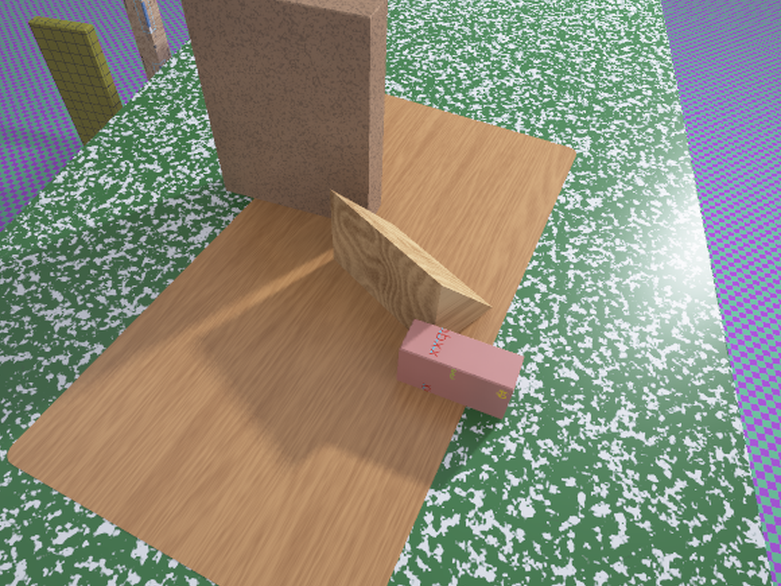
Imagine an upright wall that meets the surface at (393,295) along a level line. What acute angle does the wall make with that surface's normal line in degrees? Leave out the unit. 90
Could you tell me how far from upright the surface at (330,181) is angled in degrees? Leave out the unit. 0
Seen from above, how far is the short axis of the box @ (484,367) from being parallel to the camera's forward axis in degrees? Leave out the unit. 22
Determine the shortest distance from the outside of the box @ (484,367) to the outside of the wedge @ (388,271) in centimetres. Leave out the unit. 0.4
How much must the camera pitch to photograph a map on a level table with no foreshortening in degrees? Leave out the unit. 40
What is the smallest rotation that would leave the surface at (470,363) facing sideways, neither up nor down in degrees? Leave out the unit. 90
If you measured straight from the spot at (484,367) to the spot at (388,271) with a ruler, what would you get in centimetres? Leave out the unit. 8.4
